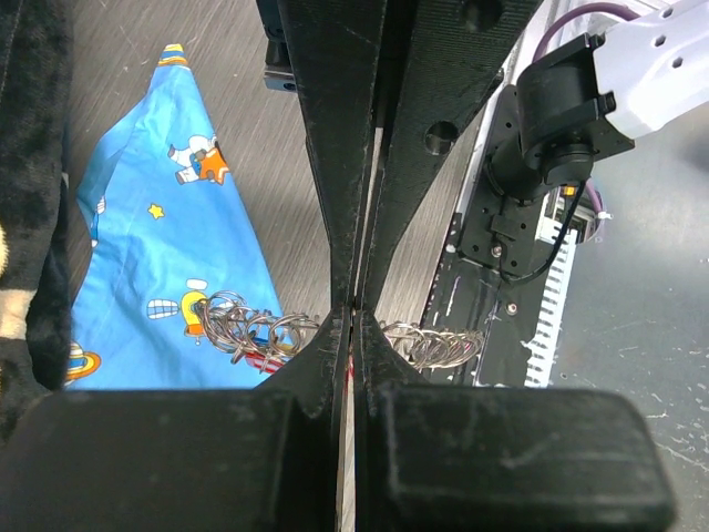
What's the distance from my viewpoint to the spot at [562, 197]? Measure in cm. 44.4 cm.
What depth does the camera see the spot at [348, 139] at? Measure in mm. 108 mm.
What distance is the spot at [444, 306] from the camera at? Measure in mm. 396 mm.
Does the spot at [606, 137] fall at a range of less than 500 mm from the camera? Yes.
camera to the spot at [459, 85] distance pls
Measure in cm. 9.5 cm.
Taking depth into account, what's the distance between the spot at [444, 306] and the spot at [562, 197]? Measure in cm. 17.6 cm.
